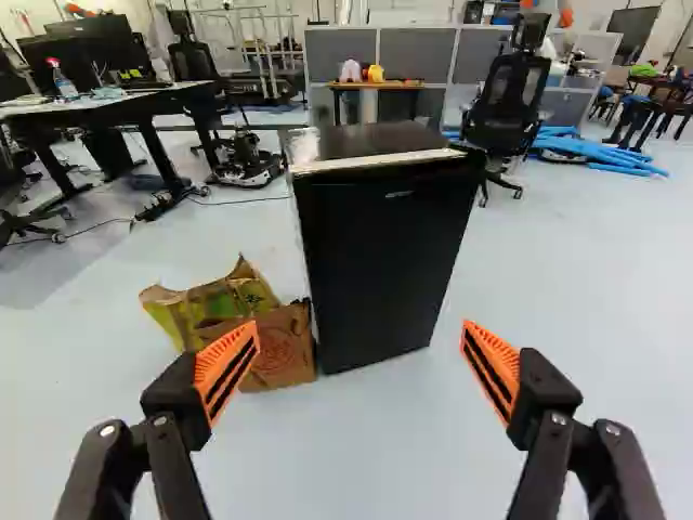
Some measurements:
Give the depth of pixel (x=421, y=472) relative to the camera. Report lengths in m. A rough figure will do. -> The camera is 0.8 metres from pixel (x=421, y=472).
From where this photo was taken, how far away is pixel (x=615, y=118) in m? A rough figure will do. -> The camera is 4.1 metres from pixel (x=615, y=118).
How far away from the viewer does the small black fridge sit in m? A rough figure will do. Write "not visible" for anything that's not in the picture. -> The camera is 0.7 metres from the small black fridge.
